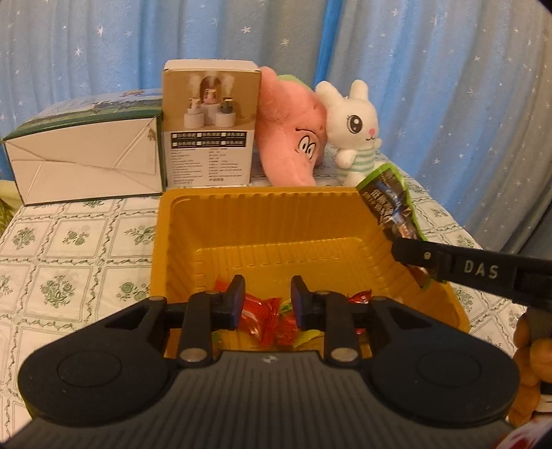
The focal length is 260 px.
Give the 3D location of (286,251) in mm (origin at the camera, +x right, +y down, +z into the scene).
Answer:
(19, 39, 302)

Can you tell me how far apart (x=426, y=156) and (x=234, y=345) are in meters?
0.802

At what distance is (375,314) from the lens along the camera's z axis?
82 millimetres

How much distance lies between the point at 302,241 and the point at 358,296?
11.5 centimetres

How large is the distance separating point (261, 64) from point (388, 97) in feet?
1.159

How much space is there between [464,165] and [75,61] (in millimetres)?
1224

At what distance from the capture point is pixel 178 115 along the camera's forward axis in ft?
1.037

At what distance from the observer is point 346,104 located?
14.52 inches

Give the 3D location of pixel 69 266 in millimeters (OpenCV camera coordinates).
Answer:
(-238, 57, 235)

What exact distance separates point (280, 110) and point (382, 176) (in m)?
0.228

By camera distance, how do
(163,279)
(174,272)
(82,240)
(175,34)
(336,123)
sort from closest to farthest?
1. (163,279)
2. (174,272)
3. (82,240)
4. (336,123)
5. (175,34)

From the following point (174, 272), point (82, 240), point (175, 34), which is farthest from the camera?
point (175, 34)

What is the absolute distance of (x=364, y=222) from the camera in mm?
322

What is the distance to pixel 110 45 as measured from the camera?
0.456 meters

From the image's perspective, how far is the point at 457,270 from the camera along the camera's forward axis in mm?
115

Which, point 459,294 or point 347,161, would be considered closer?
point 459,294

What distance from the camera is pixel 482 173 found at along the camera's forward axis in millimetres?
747

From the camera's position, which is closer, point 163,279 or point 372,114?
point 163,279

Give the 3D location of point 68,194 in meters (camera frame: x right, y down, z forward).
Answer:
(-0.310, -0.037, 0.307)

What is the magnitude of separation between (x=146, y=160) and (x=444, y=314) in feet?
1.322

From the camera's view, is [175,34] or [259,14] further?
[175,34]

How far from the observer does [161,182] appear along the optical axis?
1.144 feet

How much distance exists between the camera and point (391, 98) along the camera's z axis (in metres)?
0.598
